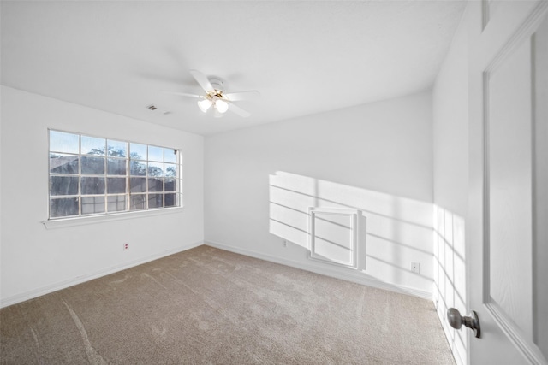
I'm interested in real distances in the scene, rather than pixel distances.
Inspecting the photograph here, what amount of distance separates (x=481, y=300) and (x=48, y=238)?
4052 mm

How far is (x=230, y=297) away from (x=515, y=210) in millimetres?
2640

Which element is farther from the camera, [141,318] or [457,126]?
[141,318]

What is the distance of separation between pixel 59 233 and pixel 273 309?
293cm

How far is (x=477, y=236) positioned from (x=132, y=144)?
4304 millimetres

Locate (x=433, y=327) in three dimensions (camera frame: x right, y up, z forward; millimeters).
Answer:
(1507, -1373, 1996)

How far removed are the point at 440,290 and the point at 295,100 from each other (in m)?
2.66

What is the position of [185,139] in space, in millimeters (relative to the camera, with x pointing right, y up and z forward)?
(-1813, 876, 4328)

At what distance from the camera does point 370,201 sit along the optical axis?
2855mm

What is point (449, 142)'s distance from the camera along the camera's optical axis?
182 centimetres

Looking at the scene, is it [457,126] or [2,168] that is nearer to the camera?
[457,126]

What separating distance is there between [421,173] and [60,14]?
3.55 m

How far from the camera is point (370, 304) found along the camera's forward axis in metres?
2.38

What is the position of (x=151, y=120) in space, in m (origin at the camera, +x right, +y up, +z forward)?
(-2.10, 1.06, 3.63)

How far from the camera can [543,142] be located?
40 centimetres

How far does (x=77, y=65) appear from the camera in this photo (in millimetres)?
1962

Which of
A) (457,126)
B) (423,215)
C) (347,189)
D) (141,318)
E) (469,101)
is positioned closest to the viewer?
(469,101)

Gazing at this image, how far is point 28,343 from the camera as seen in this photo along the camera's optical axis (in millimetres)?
1814

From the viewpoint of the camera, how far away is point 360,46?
172 centimetres

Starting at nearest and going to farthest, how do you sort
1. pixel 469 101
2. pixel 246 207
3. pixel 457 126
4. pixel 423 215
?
pixel 469 101
pixel 457 126
pixel 423 215
pixel 246 207

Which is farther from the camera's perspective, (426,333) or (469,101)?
(426,333)

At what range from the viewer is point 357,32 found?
1.57 m

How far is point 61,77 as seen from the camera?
2.18 meters
